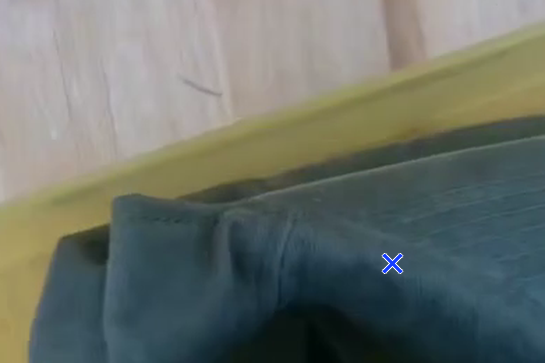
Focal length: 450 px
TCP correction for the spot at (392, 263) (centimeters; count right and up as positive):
[2.0, 1.7]
